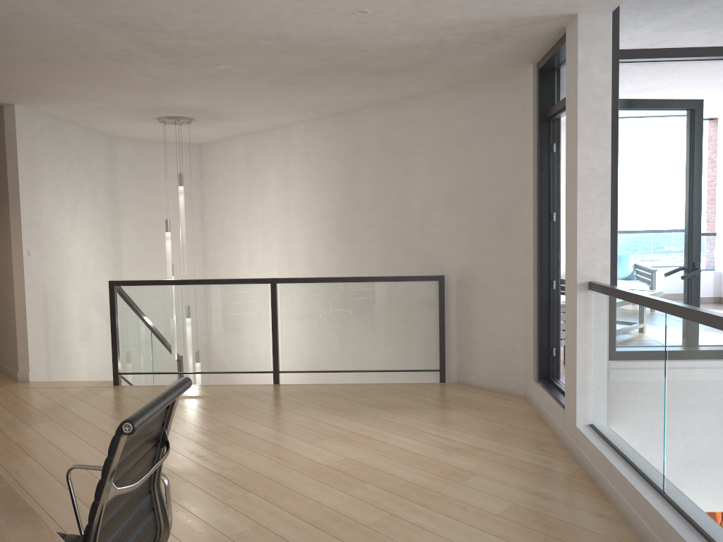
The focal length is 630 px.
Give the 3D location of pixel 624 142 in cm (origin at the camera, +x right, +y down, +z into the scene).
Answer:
(165, -80, 392)

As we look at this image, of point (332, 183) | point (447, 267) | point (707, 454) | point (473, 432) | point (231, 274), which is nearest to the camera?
point (707, 454)

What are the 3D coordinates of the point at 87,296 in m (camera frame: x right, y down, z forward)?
(-3.24, 0.30, 7.40)

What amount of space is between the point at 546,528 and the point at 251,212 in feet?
19.9

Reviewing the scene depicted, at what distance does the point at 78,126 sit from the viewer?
724cm

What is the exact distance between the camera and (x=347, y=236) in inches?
269

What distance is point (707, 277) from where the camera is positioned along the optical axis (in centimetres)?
396

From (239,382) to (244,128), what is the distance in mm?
3464

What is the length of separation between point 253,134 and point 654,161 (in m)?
5.35

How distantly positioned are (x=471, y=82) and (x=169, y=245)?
12.1 feet

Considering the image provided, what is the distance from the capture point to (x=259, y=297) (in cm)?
586

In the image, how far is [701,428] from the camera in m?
2.51

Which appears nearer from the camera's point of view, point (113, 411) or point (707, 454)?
point (707, 454)

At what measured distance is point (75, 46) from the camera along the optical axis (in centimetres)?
418

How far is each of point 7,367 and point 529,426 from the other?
206 inches

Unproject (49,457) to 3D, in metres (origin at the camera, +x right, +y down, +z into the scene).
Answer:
(-2.03, 1.21, 4.07)

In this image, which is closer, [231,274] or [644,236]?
[644,236]

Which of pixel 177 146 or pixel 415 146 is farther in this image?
pixel 177 146

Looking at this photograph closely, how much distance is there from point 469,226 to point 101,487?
4.48 metres

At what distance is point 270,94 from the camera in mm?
5802

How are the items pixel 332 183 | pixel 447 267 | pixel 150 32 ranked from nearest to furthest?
pixel 150 32 < pixel 447 267 < pixel 332 183

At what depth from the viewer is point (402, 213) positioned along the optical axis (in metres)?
6.22

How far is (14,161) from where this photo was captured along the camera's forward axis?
6041 millimetres
